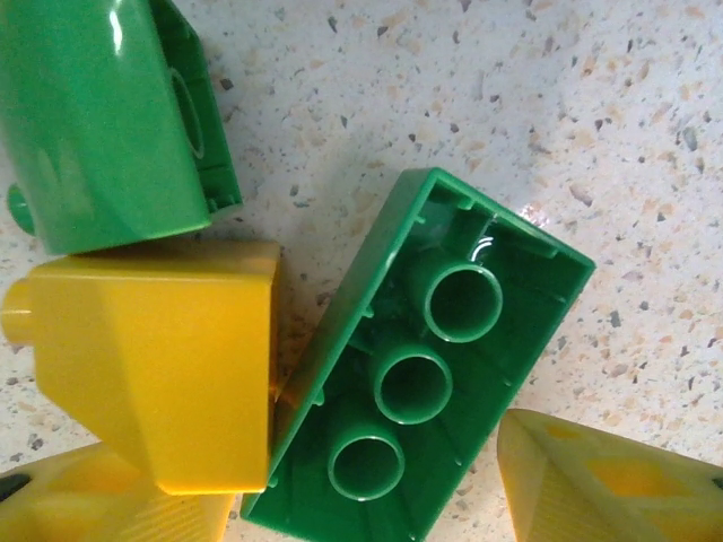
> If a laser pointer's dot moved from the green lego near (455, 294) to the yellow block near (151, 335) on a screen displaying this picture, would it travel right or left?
Left.
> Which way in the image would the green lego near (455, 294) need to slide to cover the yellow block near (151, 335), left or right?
Left.
